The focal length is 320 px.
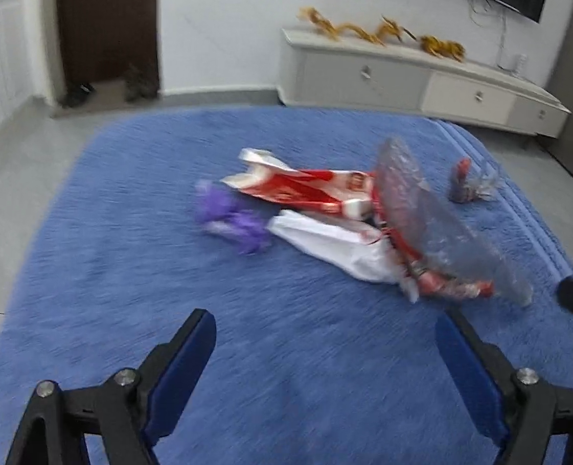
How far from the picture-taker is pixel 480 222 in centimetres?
28.9

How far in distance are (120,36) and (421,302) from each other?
2.246 meters

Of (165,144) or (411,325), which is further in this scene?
(165,144)

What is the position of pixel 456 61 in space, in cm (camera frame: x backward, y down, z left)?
(-121.0, -84.5, -80.6)

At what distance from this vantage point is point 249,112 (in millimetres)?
414

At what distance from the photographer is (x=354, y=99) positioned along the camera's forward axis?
1.237 m

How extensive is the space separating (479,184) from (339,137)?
18.2cm

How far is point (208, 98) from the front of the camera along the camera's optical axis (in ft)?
4.736

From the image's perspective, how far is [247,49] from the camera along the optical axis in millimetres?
1284

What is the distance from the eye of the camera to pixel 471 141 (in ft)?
1.378

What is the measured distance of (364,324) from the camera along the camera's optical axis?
0.209m

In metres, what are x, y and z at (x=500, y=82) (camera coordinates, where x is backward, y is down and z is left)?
(-1.177, -0.765, -1.050)

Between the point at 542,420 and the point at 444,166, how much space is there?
367 mm

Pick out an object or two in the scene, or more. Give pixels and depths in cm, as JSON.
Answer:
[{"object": "purple wrapper", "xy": [228, 224], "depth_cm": 24.1}]

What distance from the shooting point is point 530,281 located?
0.235 m

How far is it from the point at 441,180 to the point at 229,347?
0.296m

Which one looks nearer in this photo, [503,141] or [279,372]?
[279,372]

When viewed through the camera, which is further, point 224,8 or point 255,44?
point 255,44
